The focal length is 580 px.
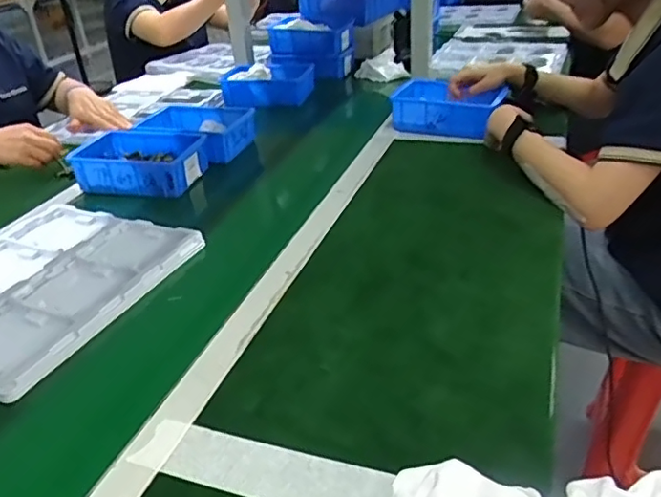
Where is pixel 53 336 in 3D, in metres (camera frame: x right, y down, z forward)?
(-0.302, 0.096, 0.632)

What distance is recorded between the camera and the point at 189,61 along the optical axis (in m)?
1.600

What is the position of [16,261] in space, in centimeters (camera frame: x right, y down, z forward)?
(-42.0, 1.7, 77.9)

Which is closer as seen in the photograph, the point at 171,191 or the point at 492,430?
the point at 492,430

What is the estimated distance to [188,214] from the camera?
3.221 feet

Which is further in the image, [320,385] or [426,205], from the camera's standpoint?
[426,205]

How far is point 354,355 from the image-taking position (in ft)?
1.913

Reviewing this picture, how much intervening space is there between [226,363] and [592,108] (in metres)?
0.890

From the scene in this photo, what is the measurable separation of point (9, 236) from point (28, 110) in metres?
0.621

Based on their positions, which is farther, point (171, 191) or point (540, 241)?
point (171, 191)

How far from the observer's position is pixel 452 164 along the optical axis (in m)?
0.961

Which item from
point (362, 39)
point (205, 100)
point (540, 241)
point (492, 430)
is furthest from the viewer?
point (362, 39)

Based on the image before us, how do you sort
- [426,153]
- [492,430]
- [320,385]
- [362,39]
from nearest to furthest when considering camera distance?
[492,430] → [320,385] → [426,153] → [362,39]

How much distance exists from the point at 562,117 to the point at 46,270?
928mm

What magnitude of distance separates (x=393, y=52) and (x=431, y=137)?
469 mm

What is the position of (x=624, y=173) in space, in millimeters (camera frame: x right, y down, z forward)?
(376, -96, 745)

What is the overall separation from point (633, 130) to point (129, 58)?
157.5cm

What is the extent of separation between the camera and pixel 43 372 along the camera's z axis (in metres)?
0.585

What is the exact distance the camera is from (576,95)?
42.35 inches

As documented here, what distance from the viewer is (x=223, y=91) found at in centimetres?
130.3

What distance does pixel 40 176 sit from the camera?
3.450 feet

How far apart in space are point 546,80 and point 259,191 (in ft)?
2.926

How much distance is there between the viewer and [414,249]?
76.1 cm
